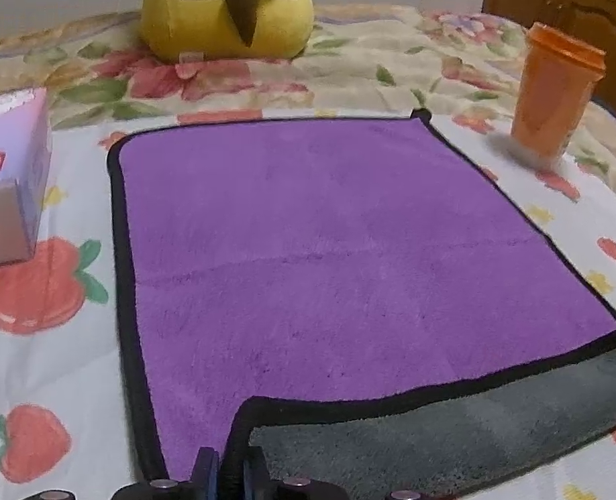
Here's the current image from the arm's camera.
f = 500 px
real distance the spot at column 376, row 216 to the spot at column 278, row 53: 40.2 cm
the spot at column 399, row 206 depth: 34.5 cm
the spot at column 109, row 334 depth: 22.4 cm
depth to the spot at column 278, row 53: 63.9 cm
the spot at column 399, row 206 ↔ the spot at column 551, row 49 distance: 22.8 cm
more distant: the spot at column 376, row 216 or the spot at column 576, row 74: the spot at column 576, row 74
